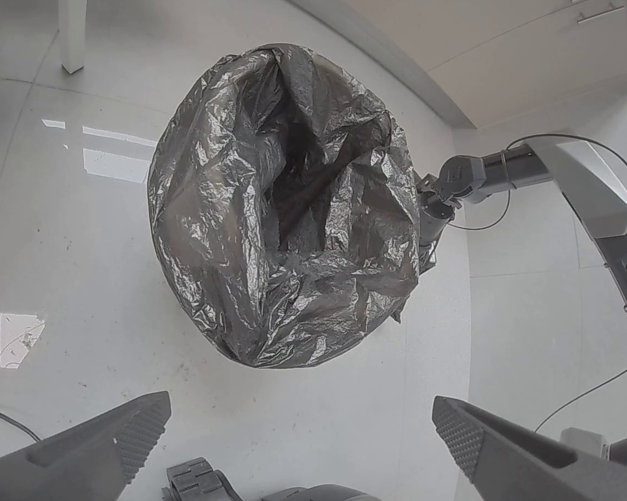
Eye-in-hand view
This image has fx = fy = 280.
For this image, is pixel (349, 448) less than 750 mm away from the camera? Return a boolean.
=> true
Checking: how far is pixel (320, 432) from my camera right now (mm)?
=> 474 mm
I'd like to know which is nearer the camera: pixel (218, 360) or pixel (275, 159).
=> pixel (275, 159)
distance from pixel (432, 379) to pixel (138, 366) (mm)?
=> 758 mm
